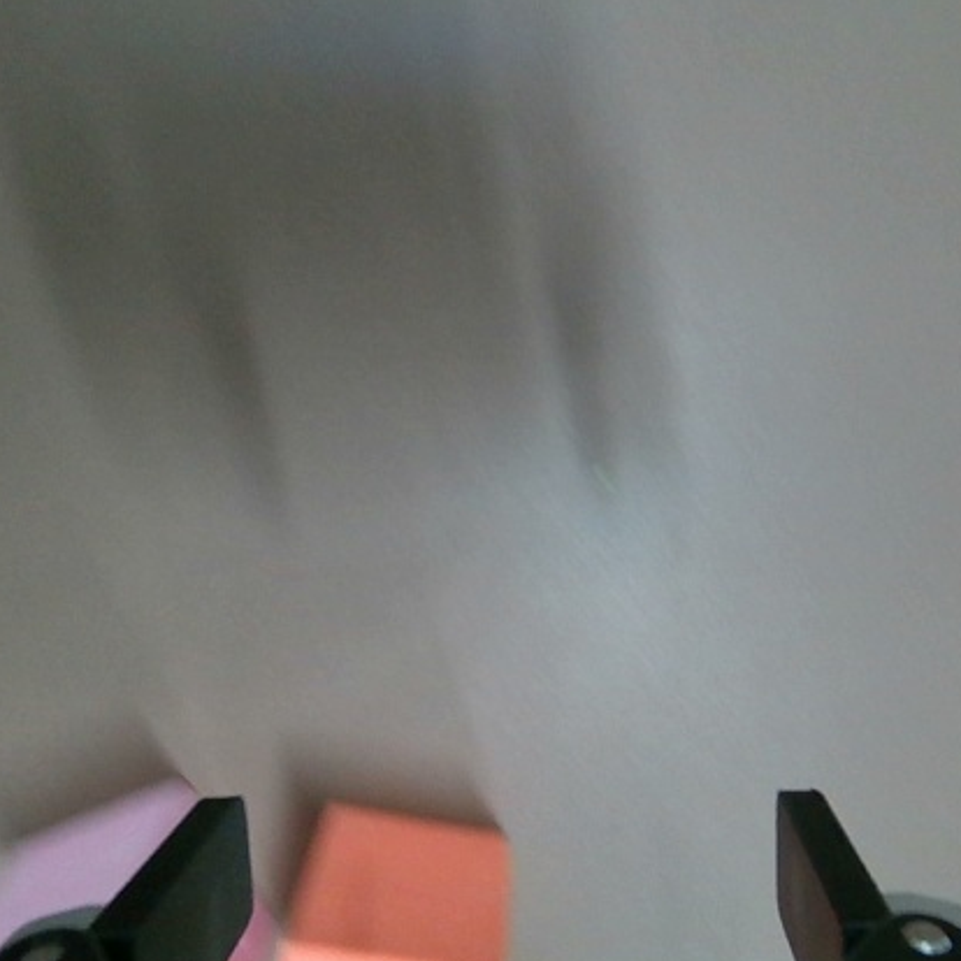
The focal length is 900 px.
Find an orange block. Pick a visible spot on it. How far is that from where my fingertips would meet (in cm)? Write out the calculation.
Where the fingertips would meet: at (514, 804), depth ≈ 16.4 cm
Orange block: at (395, 943), depth ≈ 24.5 cm
Forward = object depth - fingertip depth = 24.5 - 16.4 = 8.1 cm
Right of the fingertips ≈ -3.8 cm
Down from the fingertips ≈ 6.8 cm
Straight-line distance = sqrt(forward^2 + right^2 + down^2) = sqrt(8.1^2 + (-3.8)^2 + 6.8^2) = 11.2 cm
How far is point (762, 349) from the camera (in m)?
0.26
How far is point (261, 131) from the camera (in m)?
0.23
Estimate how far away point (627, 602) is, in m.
0.28
